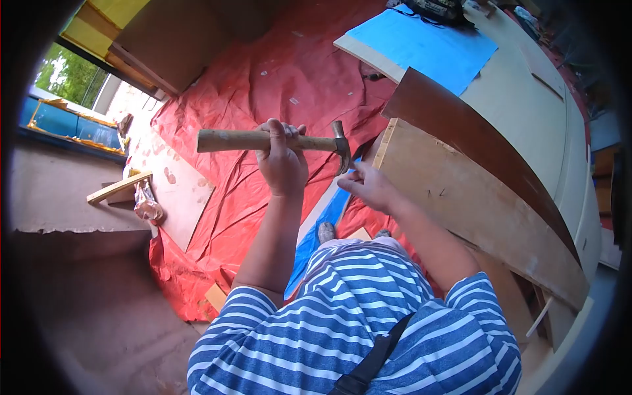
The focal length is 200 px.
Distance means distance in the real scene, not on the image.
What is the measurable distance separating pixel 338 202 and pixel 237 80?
147.7cm

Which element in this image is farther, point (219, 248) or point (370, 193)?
point (219, 248)

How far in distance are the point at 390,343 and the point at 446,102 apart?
0.693 m

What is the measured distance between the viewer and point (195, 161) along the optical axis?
1560mm

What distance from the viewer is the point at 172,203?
61.30 inches

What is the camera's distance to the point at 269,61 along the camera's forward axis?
5.048 ft

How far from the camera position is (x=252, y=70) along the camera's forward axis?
1529 millimetres

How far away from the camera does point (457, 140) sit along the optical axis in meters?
0.508

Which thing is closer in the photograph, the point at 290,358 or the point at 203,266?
the point at 290,358

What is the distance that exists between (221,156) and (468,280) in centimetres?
172.3

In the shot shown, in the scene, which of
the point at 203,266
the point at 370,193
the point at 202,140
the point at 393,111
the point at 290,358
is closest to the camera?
the point at 290,358

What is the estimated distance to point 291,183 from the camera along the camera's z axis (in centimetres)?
31.3

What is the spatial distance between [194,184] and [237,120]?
0.686 metres

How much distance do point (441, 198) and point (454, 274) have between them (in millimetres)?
256

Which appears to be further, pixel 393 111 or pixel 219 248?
pixel 219 248

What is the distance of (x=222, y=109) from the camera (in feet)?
5.037

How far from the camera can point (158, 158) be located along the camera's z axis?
1607 mm

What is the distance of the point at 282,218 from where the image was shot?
336 mm

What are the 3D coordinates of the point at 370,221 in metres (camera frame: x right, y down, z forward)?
(0.347, 0.154, 1.367)

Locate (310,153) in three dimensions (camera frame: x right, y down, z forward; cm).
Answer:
(-7.1, -33.7, 146.7)

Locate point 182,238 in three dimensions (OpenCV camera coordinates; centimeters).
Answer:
(-128.0, 36.4, 153.9)

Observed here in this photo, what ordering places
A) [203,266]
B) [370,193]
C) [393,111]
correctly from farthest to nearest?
[203,266]
[393,111]
[370,193]

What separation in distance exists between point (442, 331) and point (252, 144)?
14.02 inches
